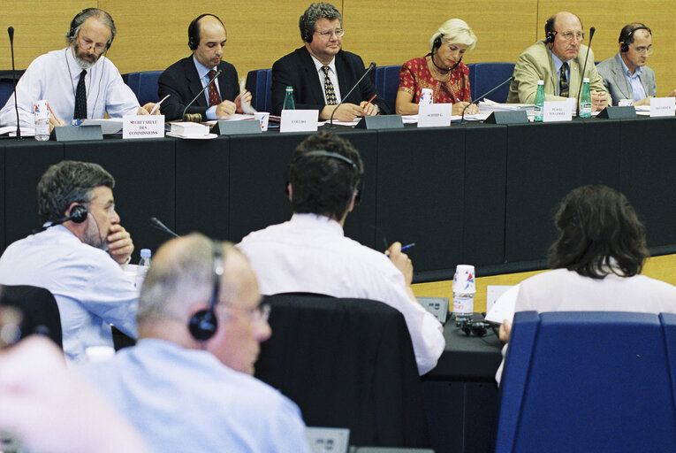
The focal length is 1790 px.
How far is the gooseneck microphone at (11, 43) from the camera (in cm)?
621.5
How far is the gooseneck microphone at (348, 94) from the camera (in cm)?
742.7
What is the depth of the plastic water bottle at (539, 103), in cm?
832.9
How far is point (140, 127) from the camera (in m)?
6.427
